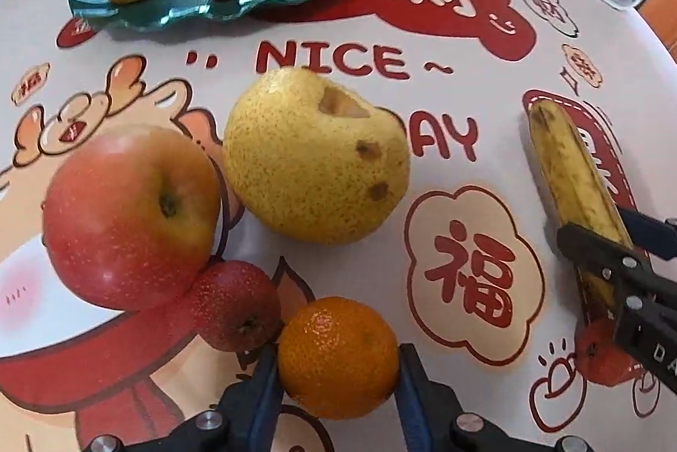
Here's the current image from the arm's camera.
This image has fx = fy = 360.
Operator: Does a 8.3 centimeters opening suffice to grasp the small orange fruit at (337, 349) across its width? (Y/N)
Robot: Y
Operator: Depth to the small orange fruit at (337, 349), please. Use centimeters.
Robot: 9.8 centimeters
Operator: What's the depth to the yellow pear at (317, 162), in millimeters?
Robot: 105 millimeters
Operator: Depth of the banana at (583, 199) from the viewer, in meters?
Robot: 0.142 meters
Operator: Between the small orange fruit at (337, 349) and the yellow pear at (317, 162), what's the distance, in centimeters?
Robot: 5.5 centimeters
